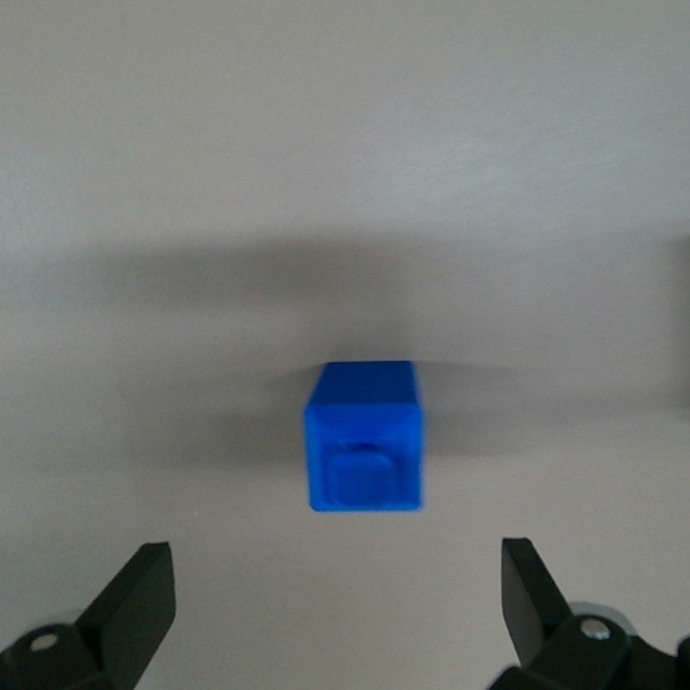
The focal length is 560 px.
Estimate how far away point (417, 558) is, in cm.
29.9
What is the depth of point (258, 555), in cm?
30.2
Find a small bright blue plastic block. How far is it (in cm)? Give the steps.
Location: (362, 416)
Opposite edges: (305, 436), (421, 436)
Apparent size = 421 - 305 = 116 px
Physical size ≈ 4.5 cm
Depth = focal length · physical size / apparent size = 560 · 4.5 / 116 = 21.7 cm
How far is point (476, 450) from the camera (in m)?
0.286
